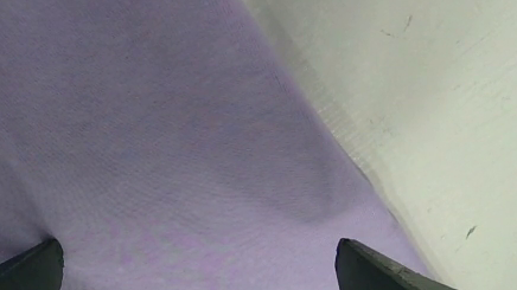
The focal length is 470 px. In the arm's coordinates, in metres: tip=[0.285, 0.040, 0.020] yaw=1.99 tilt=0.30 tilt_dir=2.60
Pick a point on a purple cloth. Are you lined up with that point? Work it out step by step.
Purple cloth: at (50, 70)
Going straight down, the gripper lands at: (188, 229)
Offset right in the image ≈ -0.032 m
Offset up in the image ≈ 0.060 m
Image right, in the arm's axes = (cos(yaw), sin(yaw)) = (cos(1.99), sin(1.99)) = (-0.407, 0.913)
Image up, in the arm's axes = (-sin(yaw), cos(yaw)) = (-0.913, -0.407)
Move = offset right × image right + offset up × image up = -0.032 × (-0.407, 0.913) + 0.060 × (-0.913, -0.407) = (-0.042, -0.054) m
Goal = tip + move = (0.285, 0.040) + (-0.042, -0.054) = (0.243, -0.014) m
Distance to move = √((-0.042)² + (-0.054)²) = 0.068 m
Lined up (within 0.02 m)? 0.068 ≥ 0.02, so no
